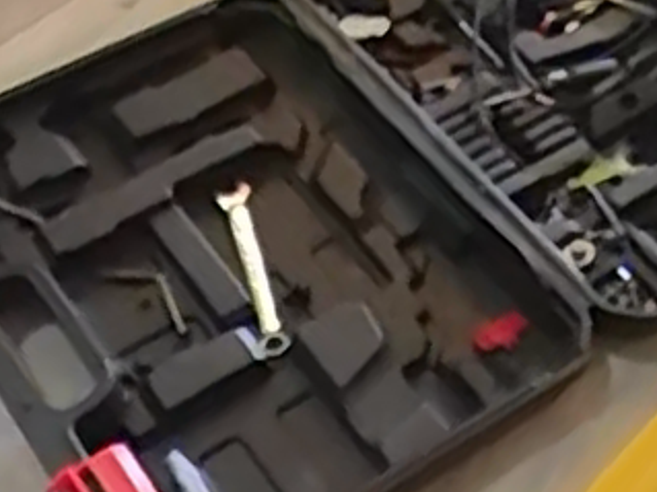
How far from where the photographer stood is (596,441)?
768mm

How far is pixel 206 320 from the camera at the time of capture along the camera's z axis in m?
0.830

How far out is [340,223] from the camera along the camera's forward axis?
87.7 centimetres

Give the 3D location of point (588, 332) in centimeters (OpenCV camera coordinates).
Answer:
(16.3, 5.5, 78.6)

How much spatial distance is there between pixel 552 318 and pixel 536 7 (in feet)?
0.915

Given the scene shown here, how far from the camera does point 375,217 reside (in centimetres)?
87.3

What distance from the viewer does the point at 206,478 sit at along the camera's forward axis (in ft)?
2.512

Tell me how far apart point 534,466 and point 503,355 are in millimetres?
78

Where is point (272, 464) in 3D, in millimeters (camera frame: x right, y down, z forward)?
(-34, 134, 780)

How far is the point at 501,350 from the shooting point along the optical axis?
81.6 centimetres

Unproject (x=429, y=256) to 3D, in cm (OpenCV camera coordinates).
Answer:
(7.0, 0.7, 87.1)

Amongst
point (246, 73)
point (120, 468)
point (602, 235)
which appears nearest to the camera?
point (120, 468)

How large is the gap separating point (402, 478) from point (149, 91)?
35.2 cm

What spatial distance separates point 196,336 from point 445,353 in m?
0.162

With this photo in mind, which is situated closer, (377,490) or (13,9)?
(377,490)

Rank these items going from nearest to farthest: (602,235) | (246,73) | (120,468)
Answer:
(120,468), (602,235), (246,73)

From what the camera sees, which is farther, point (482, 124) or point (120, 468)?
point (482, 124)

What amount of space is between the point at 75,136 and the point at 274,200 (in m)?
0.151

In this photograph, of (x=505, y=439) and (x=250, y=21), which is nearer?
(x=505, y=439)

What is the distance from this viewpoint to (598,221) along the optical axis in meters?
0.857

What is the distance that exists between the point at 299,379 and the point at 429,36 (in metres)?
0.314

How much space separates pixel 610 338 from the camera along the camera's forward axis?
0.813 meters

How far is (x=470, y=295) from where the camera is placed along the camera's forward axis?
0.850 meters
